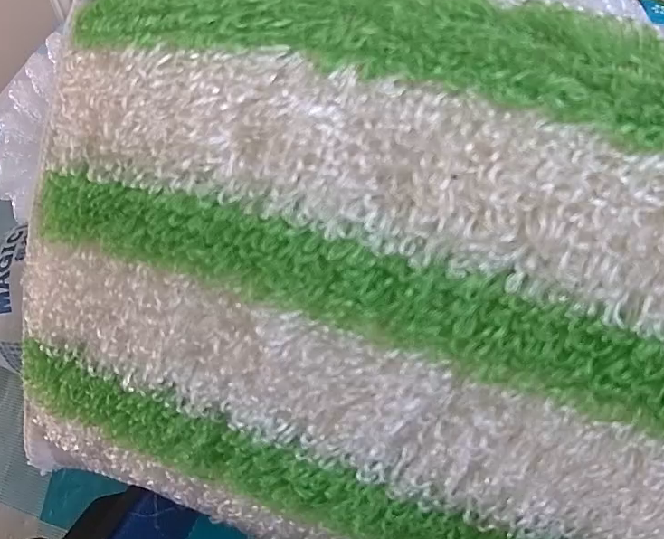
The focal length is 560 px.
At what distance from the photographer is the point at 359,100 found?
6.2 cm

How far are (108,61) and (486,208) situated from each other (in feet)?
0.184

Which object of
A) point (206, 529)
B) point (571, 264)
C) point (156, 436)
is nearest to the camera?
point (571, 264)

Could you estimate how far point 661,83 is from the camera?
50mm

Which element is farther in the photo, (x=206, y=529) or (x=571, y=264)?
(x=206, y=529)

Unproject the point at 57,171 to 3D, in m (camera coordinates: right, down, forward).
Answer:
(-0.043, -0.015, 0.077)

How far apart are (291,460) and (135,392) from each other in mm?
25

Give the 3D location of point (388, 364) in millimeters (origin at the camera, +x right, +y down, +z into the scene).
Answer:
(6, 11, 64)

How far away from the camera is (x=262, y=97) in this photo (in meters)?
0.065

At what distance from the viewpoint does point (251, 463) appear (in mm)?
71

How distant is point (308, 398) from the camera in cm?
6.7

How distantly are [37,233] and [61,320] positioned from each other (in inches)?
0.55

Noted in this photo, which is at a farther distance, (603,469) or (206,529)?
(206,529)

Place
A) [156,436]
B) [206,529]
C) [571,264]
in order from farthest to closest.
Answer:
[206,529] → [156,436] → [571,264]

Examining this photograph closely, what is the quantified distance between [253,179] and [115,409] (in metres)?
0.041

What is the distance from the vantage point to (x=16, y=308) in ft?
0.359

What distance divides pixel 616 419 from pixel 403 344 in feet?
0.086

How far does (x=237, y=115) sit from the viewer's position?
0.217 ft

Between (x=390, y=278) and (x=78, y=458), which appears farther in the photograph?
(x=78, y=458)

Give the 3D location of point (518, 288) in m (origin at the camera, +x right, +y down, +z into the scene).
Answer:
(0.020, 0.002, 0.058)

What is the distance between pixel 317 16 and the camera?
0.063m

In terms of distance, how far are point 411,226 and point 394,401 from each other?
0.021 metres

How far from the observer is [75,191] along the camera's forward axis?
76 mm
